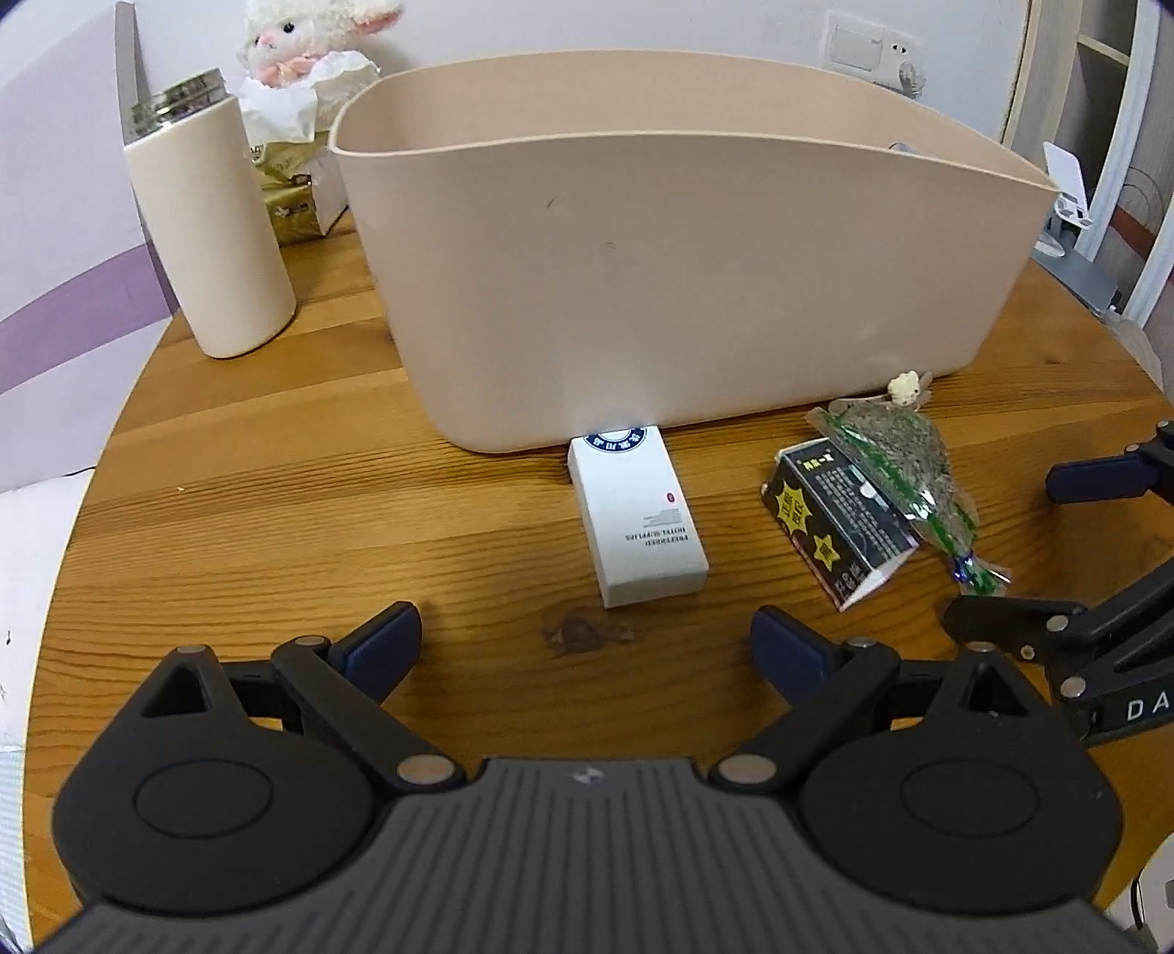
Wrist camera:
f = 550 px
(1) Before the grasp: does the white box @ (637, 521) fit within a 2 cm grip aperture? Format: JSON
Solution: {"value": false}
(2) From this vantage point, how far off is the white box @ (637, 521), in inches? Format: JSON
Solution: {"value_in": 6.6}
